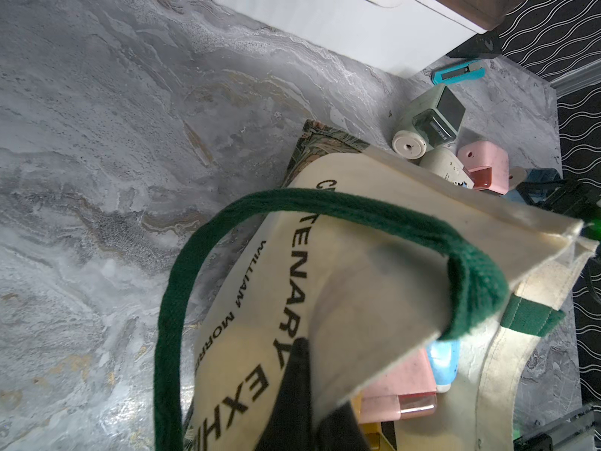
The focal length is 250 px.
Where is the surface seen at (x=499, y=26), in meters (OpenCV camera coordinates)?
(0.406, -0.380, 0.472)

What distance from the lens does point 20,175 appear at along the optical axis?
0.220 metres

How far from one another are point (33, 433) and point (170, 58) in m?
0.328

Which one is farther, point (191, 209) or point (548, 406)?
point (548, 406)

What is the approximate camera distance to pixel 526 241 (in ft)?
0.251

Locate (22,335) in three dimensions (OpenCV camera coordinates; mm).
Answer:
(-220, 82, 218)

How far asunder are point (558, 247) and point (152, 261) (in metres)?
0.285

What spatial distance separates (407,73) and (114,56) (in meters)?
0.374

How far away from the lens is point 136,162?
0.821 feet

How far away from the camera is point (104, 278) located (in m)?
0.238

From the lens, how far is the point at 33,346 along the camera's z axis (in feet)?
0.722

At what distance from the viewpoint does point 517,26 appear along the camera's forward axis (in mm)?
473

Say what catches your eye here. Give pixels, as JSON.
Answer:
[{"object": "canvas", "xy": [350, 312]}]

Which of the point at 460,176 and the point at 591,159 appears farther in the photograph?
the point at 591,159

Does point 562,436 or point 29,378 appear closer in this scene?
point 29,378

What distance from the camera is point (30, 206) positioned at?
22.2 centimetres

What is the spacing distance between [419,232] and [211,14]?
13.18 inches

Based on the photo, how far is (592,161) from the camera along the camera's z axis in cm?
57.1
